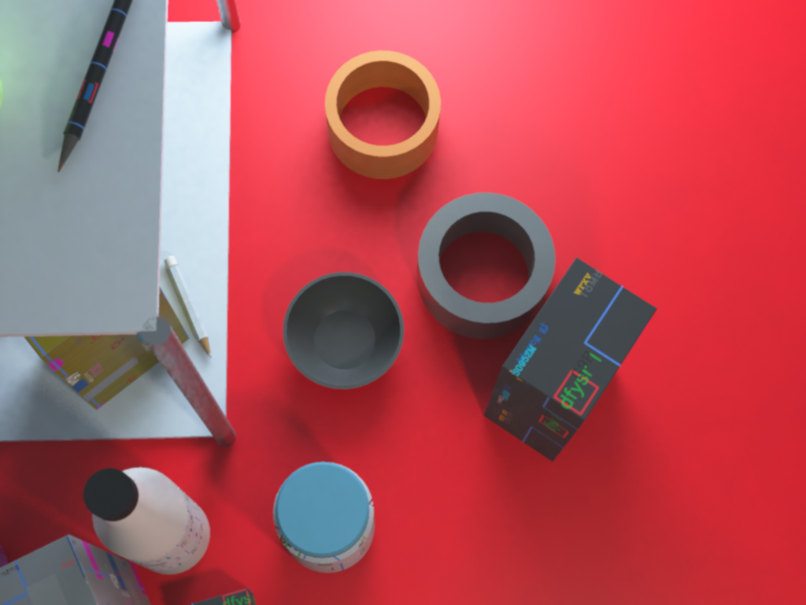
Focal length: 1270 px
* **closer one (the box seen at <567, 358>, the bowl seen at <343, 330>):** the box
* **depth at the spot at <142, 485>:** 0.807 meters
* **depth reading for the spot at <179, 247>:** 1.037 meters
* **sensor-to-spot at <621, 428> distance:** 1.005 meters
